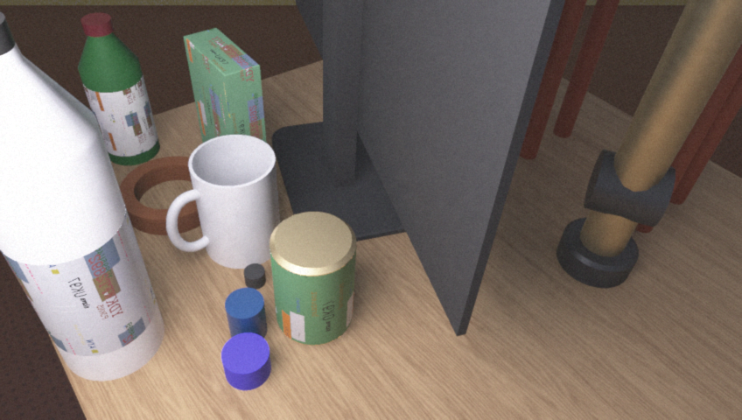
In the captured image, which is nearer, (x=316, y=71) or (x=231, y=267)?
(x=231, y=267)

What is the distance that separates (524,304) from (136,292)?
1.211 feet

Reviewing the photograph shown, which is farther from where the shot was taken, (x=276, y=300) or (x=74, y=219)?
(x=276, y=300)

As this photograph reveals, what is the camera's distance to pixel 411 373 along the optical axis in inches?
20.75

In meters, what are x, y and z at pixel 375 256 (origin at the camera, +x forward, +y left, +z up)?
(0.627, -0.005, -0.051)

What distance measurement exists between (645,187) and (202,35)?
0.459 metres

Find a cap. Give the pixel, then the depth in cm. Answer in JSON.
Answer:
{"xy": [255, 276], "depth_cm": 57.7}

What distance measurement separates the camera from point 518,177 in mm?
738

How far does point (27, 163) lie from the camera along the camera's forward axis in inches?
13.60

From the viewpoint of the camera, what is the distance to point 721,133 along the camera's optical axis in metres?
0.642

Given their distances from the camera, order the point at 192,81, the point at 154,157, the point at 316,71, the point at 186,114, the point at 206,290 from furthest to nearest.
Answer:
the point at 316,71
the point at 186,114
the point at 154,157
the point at 192,81
the point at 206,290

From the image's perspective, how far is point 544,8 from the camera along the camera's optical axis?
272mm

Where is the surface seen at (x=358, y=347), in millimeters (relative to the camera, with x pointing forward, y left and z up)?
(543, 12, -130)

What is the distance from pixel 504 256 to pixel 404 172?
7.60 inches

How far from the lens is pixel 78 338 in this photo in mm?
459

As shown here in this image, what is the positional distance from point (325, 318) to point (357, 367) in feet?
0.189

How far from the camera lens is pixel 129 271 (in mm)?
451

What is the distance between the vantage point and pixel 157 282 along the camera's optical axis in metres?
0.585
